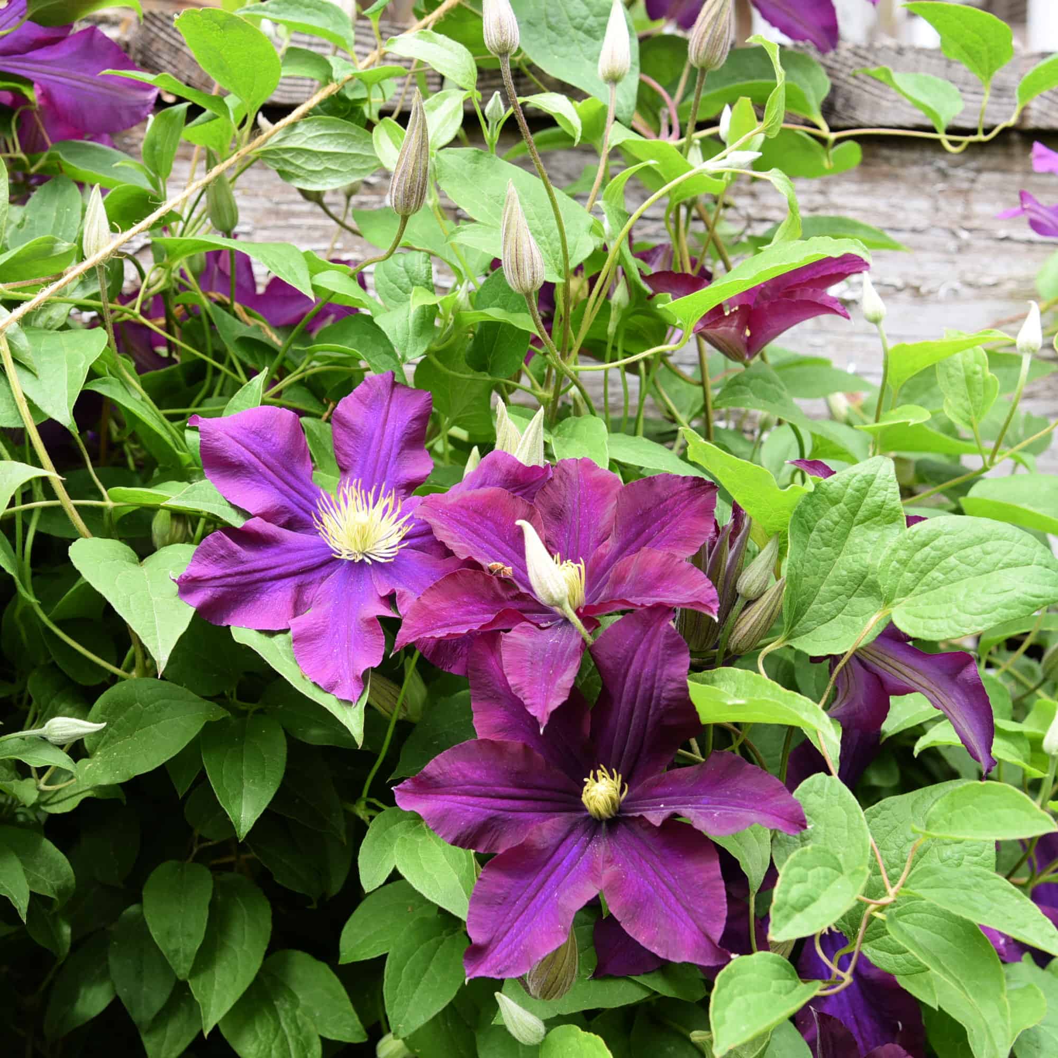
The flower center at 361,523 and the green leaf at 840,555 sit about 17.0 cm from each other.
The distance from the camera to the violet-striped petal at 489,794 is 47.5 cm.
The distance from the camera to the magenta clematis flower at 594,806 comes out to 48.0 cm.
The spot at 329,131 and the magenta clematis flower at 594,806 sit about 32.0 cm from each other.
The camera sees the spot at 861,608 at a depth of 49.6 cm.
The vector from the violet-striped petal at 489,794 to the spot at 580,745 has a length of 3.6 cm.
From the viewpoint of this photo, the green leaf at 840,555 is 49.9 cm away.
